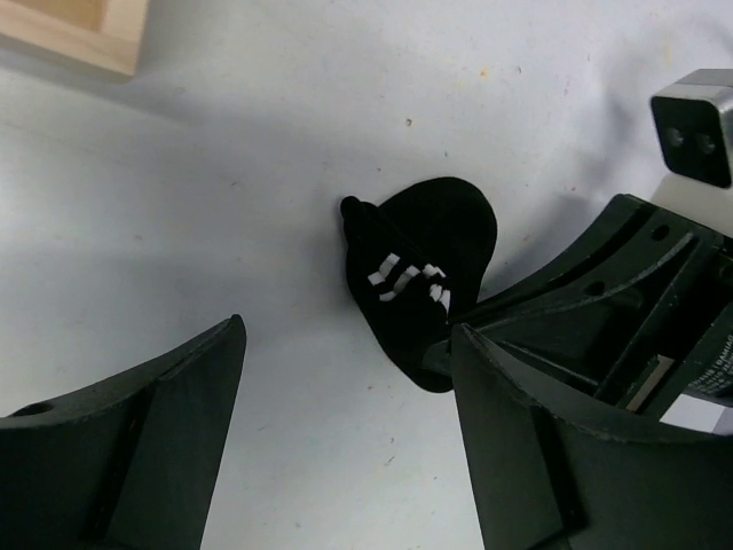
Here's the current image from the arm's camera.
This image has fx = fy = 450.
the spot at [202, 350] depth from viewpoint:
0.113 m.
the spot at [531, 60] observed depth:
0.206 m.
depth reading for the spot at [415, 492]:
0.276 m.
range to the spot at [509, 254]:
0.245 m.
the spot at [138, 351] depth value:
0.159 m.
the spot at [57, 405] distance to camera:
0.077 m.
